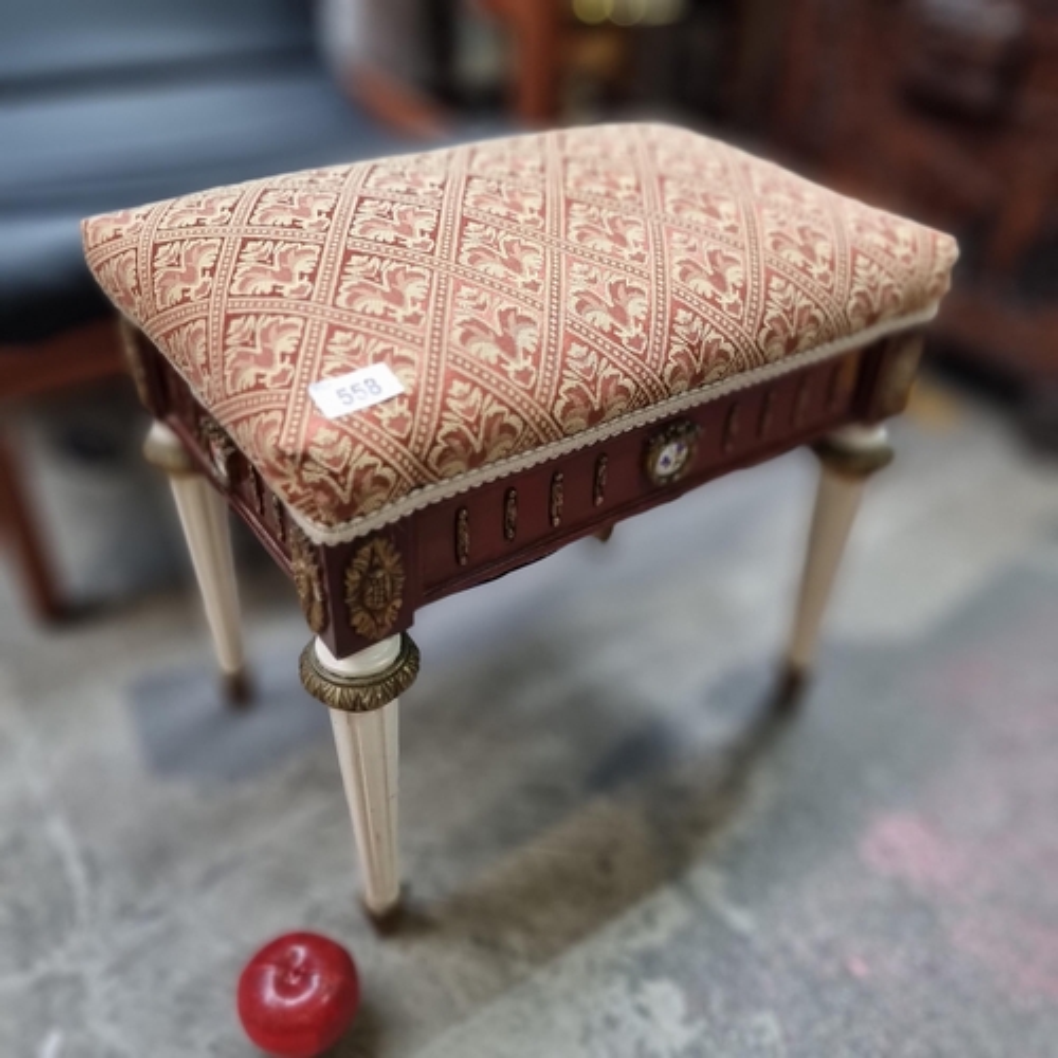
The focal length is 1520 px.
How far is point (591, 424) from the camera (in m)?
1.149
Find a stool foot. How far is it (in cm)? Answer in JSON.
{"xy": [369, 754], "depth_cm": 124.2}
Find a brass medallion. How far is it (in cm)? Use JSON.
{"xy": [307, 580], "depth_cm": 112.9}
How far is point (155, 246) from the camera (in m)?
1.199
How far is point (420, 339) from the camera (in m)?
1.113
